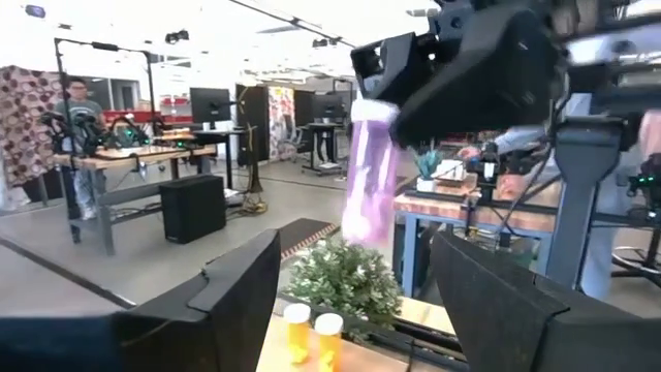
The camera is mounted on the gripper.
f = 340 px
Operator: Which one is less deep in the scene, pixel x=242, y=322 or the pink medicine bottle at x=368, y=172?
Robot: Pixel x=242, y=322.
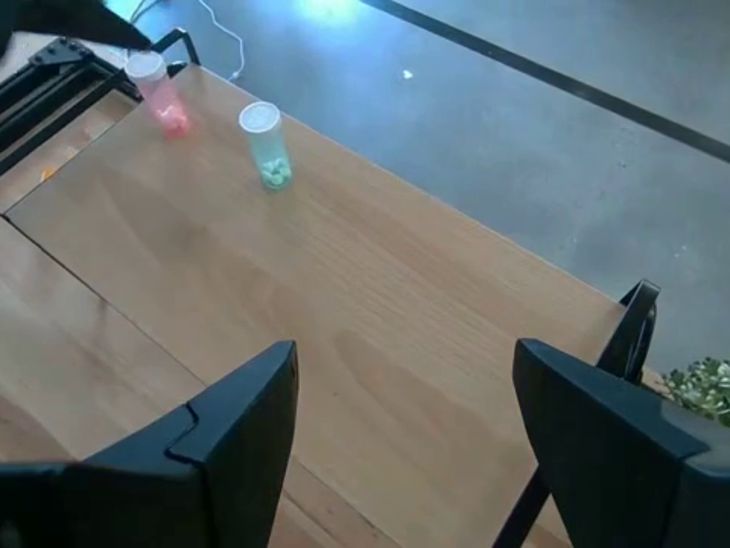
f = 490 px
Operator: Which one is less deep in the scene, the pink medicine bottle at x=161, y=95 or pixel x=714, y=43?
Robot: The pink medicine bottle at x=161, y=95.
